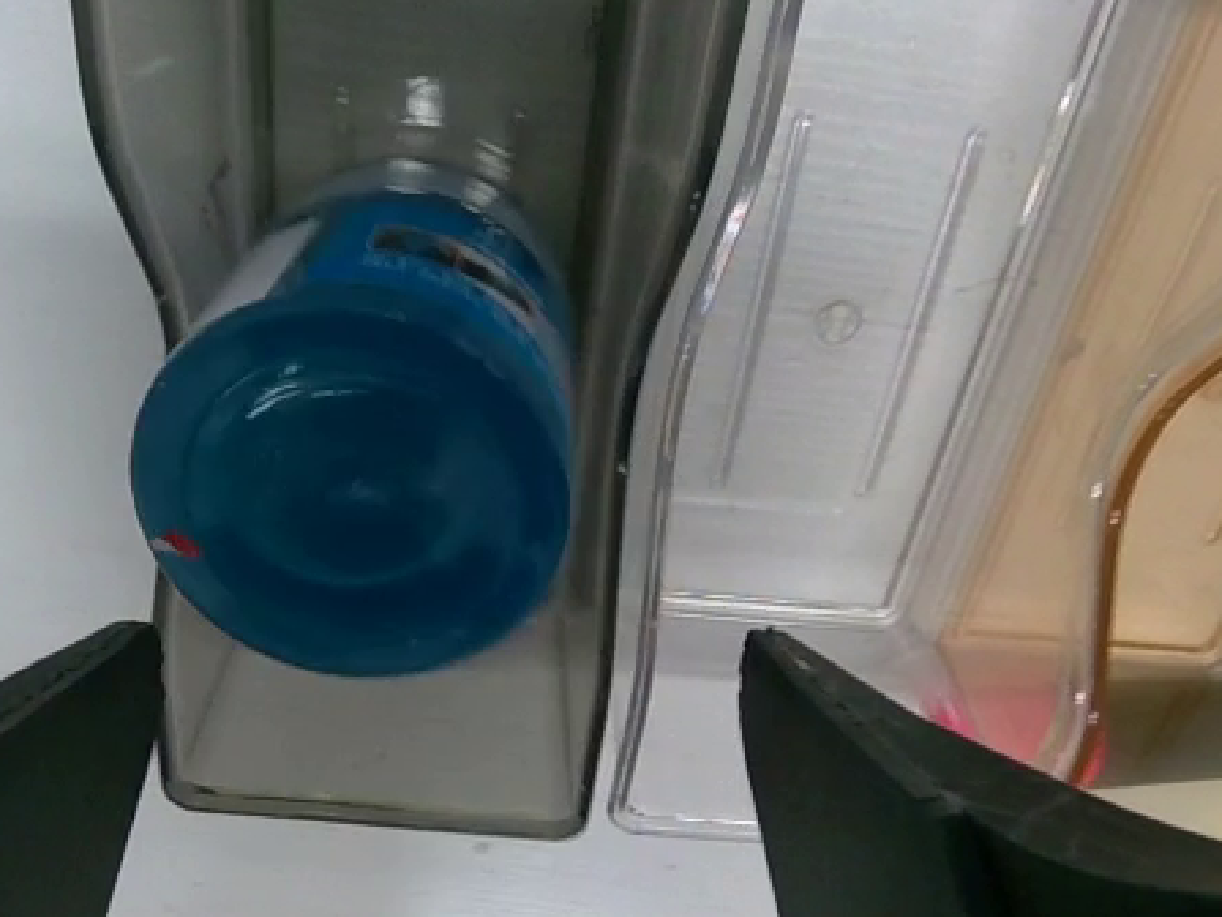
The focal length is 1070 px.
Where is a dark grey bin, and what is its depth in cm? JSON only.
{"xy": [424, 55], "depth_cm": 18.8}
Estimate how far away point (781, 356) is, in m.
0.22
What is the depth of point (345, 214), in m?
0.17
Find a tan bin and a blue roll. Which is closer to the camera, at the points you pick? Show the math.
Tan bin: at (1187, 356), depth ≈ 21.6 cm
Blue roll: at (355, 478), depth ≈ 15.4 cm
Compare the depths: 15.4 < 21.6
Closer: blue roll
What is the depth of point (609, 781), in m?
0.29
